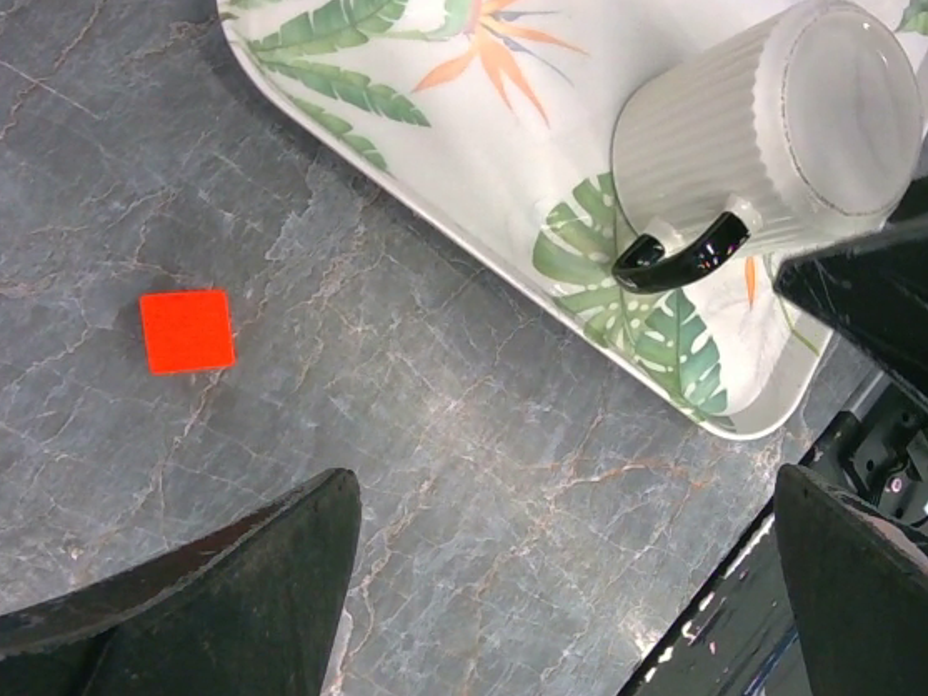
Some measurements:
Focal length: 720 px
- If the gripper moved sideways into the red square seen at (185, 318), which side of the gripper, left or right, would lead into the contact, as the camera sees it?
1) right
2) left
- 2)
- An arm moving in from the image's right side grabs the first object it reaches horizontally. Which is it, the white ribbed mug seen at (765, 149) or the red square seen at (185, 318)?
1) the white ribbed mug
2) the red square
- 1)
